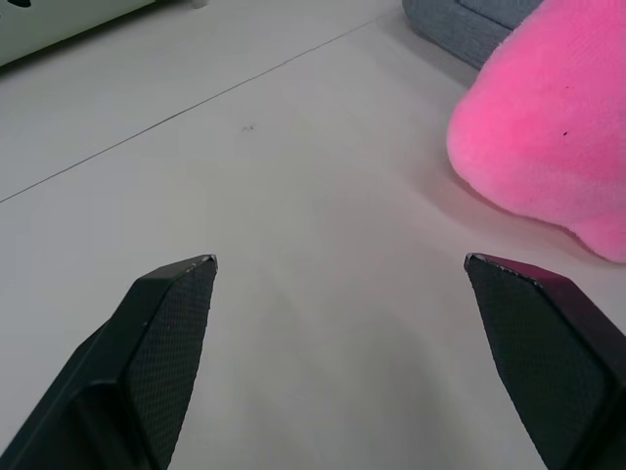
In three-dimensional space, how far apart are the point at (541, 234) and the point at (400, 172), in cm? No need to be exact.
7

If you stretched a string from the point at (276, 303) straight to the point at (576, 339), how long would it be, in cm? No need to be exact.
11

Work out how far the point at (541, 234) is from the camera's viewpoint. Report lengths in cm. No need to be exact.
16

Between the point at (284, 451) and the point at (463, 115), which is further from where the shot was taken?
point at (463, 115)

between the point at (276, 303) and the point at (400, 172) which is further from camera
point at (400, 172)

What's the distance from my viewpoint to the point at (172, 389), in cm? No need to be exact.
7

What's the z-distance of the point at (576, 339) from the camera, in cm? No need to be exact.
6

